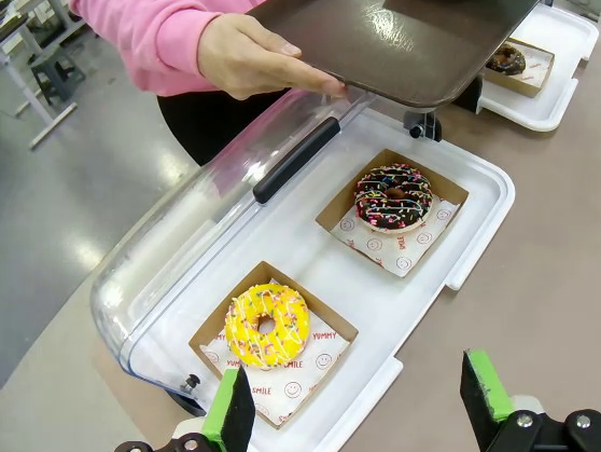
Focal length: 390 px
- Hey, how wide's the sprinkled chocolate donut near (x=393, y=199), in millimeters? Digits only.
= 91
